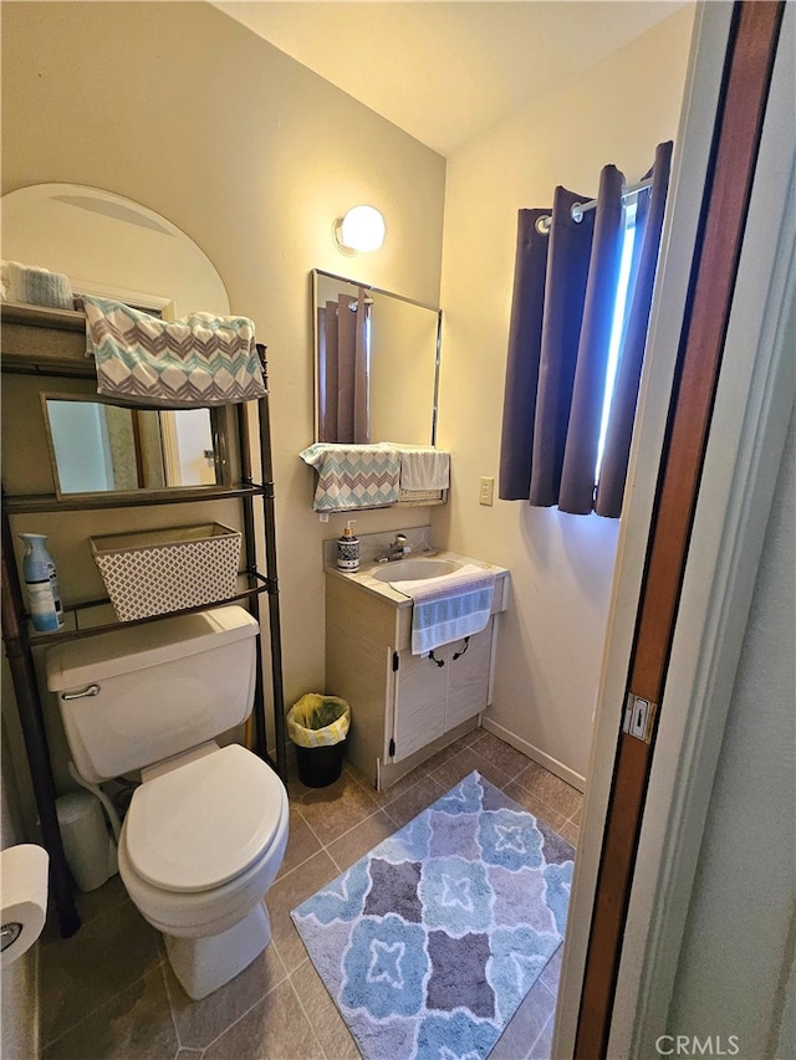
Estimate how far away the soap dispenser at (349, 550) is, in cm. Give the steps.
Endpoints: (348, 523), (348, 572)
Physical size ~ 20.8 cm
Size in the image = 572 - 523 = 49 px
Focal length ~ 420 px
Distance = focal length * physical size / size in the image = 420 * 20.8 / 49 = 178.3 cm
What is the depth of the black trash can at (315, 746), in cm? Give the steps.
Endpoints: (318, 693), (318, 788)
Physical size ~ 37.9 cm
Size in the image = 788 - 693 = 95 px
Distance = focal length * physical size / size in the image = 420 * 37.9 / 95 = 167.6 cm
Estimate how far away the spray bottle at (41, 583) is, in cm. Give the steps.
Endpoints: (33, 533), (49, 633)
Physical size ~ 25.0 cm
Size in the image = sqrt((49 - 33)**2 + (633 - 533)**2) = 101 px
Distance = focal length * physical size / size in the image = 420 * 25.0 / 101 = 104.0 cm
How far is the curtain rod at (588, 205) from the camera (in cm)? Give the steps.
Endpoints: (535, 231), (651, 182)
Physical size ~ 40.5 cm
Size in the image = sqrt((651 - 535)**2 + (231 - 182)**2) = 126 px
Distance = focal length * physical size / size in the image = 420 * 40.5 / 126 = 135.0 cm
